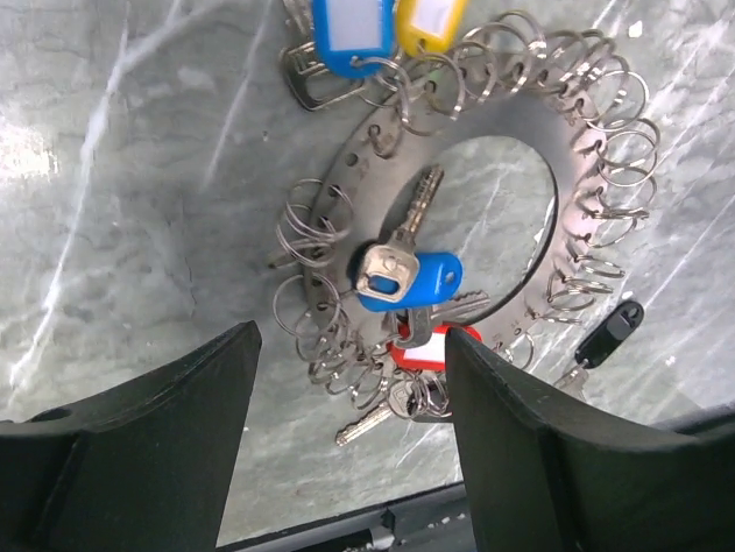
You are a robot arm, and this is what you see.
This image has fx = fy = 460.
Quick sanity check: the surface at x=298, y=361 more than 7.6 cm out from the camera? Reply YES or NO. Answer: YES
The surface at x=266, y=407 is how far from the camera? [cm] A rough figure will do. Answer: 19 cm
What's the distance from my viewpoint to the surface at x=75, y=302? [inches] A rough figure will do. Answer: 5 in
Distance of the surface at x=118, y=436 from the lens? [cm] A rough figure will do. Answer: 7 cm
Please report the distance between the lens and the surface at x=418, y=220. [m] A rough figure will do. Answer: 0.17 m
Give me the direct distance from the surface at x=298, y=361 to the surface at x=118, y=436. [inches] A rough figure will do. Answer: 5 in
